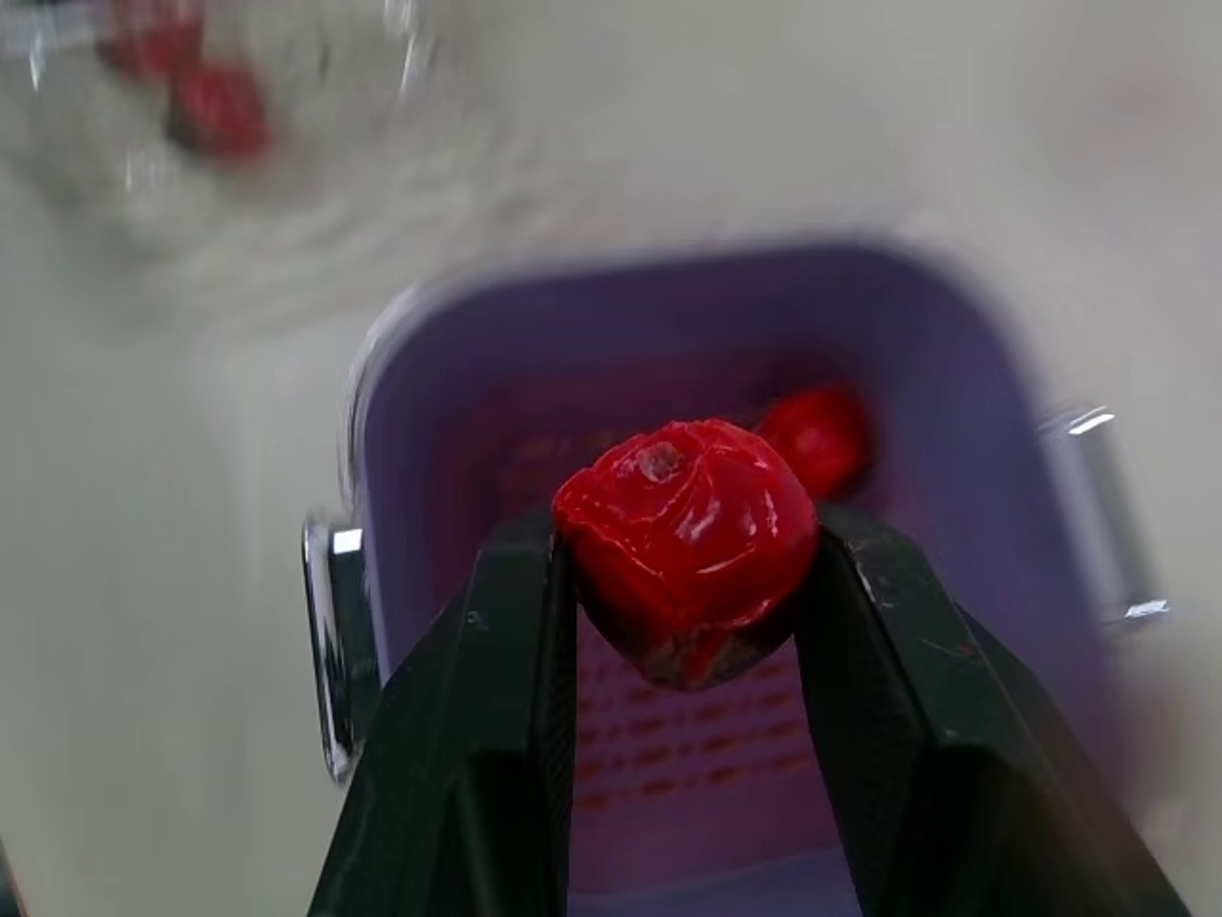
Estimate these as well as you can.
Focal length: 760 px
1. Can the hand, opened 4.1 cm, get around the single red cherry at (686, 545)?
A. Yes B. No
A
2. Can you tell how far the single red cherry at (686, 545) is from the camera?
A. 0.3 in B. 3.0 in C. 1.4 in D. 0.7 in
B
